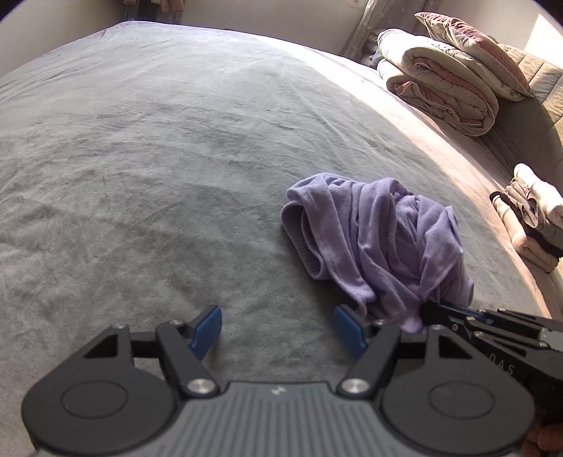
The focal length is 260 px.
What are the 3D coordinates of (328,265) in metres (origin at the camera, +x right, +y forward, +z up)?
(0.037, 0.188, -0.013)

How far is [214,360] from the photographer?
14.6 cm

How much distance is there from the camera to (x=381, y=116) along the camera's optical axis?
0.531 meters

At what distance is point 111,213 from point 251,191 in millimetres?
131

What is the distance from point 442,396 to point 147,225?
0.210 meters

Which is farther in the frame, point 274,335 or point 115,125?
point 115,125

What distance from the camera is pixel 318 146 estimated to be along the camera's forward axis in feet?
1.105

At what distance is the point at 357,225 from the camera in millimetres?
206

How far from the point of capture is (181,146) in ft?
0.871

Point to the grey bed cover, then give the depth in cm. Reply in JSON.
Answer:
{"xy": [158, 148], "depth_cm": 25.4}

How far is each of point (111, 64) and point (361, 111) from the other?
1.999 feet

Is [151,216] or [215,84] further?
[215,84]

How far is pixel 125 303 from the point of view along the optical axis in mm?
148

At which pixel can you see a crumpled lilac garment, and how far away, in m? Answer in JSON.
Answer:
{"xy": [380, 243], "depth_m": 0.199}

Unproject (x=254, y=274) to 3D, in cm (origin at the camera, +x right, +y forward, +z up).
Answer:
(-1.7, 19.1, -2.0)

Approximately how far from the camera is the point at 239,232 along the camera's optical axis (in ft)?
0.694

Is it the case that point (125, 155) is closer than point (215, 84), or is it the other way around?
point (125, 155)

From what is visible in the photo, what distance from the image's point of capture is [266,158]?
28.7cm

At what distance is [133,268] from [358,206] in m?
0.185
